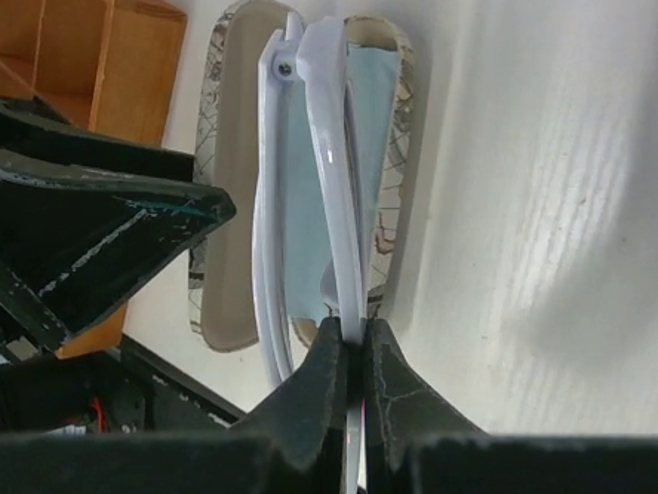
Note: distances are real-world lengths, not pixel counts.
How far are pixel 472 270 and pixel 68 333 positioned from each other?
0.16m

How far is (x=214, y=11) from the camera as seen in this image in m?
0.35

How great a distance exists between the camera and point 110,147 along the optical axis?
0.24 meters

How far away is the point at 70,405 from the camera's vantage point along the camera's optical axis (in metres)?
0.46

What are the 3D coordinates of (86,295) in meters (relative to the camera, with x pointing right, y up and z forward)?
(-0.089, -0.018, 0.219)

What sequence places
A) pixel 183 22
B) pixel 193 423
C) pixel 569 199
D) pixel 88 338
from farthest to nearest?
pixel 88 338 → pixel 193 423 → pixel 183 22 → pixel 569 199

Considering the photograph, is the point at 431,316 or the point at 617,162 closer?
the point at 617,162

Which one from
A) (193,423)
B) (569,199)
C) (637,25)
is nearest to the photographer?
(637,25)

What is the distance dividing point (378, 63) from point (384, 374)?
0.591 feet

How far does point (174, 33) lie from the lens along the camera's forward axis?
36.6 cm

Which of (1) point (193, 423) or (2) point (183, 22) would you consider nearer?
(2) point (183, 22)

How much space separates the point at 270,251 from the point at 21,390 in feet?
1.30

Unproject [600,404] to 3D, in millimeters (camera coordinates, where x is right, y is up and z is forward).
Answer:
(105, -60, 214)

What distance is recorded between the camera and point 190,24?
36.6 centimetres

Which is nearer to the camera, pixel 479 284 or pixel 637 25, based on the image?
pixel 637 25

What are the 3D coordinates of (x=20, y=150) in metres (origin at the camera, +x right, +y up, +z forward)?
(-0.118, 0.037, 0.228)

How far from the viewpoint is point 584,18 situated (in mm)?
207

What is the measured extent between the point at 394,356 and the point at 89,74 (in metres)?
0.40

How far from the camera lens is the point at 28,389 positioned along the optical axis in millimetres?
445

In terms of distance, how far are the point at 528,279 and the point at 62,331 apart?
17.8 centimetres

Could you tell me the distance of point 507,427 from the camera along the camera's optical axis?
242mm

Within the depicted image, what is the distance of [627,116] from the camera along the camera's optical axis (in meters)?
0.20

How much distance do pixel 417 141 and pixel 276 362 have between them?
15.0 cm
